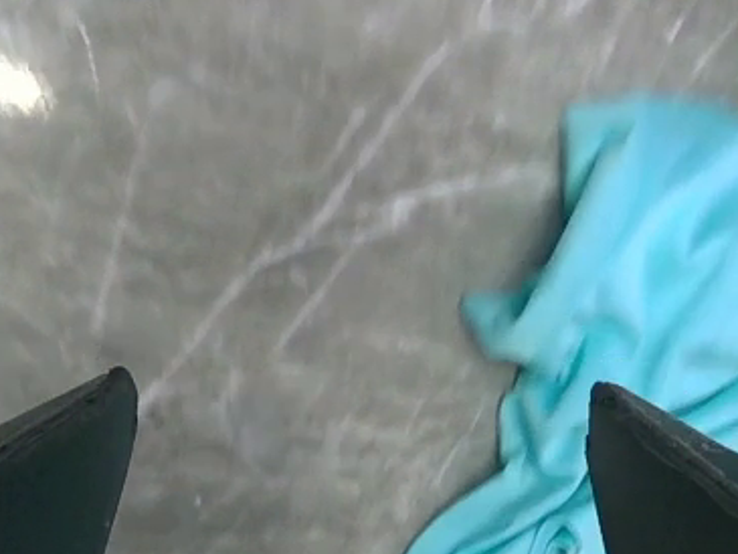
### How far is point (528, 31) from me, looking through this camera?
Approximately 37.0 centimetres

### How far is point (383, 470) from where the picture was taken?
Approximately 35.5 centimetres

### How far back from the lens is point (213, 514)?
Approximately 32.1 centimetres

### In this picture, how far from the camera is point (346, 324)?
Approximately 34.1 centimetres

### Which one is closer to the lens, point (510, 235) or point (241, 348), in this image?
Point (241, 348)

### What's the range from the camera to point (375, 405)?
Approximately 35.0 centimetres

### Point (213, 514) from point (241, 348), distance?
Approximately 6.9 centimetres

